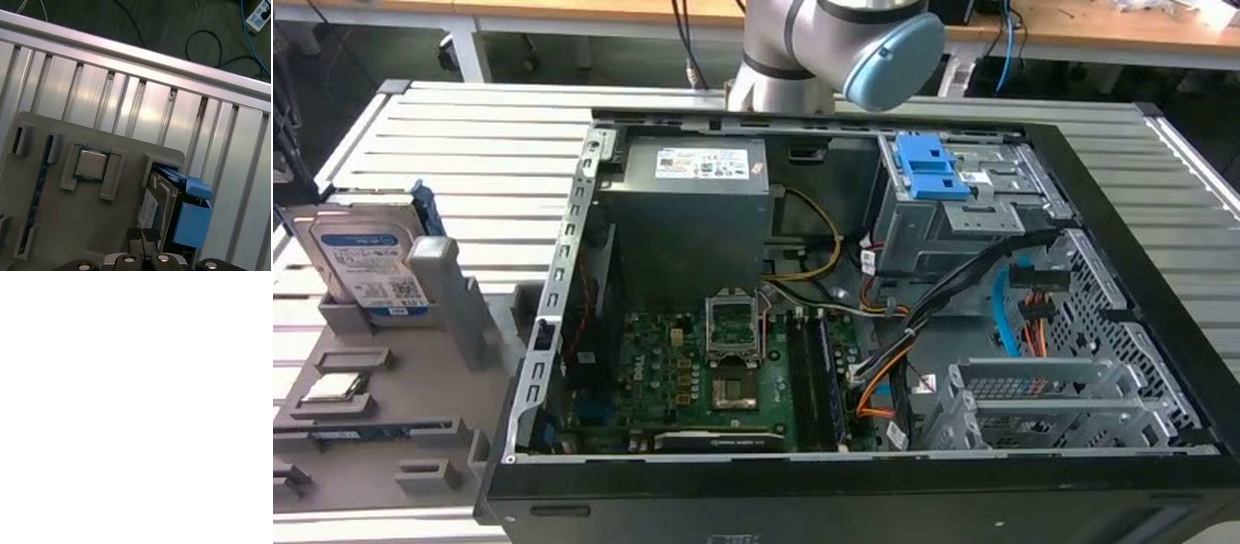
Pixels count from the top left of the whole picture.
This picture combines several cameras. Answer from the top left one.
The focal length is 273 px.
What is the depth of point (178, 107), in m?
0.337
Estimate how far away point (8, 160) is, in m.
0.322
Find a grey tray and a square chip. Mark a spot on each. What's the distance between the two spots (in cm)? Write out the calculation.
Grey tray: at (86, 221), depth ≈ 32.1 cm
Square chip: at (90, 163), depth ≈ 31.5 cm
Offset in the image plane ≈ 7.0 cm
Depth offset = 32.1 - 31.5 = 0.6 cm
Distance = √(offset in the image plane² + depth offset²) = √(7.0² + 0.6²) = 7.0 cm
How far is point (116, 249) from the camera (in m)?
0.321
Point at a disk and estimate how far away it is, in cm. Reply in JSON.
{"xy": [156, 203], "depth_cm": 22.8}
